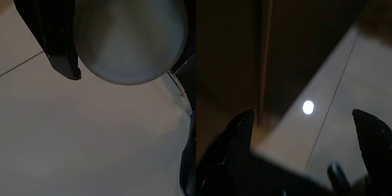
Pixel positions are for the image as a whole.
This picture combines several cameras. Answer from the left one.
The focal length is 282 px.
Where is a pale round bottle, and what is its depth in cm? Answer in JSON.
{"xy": [130, 25], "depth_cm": 8.6}
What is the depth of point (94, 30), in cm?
8.7
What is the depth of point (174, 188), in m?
0.562
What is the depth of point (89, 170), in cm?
59.4
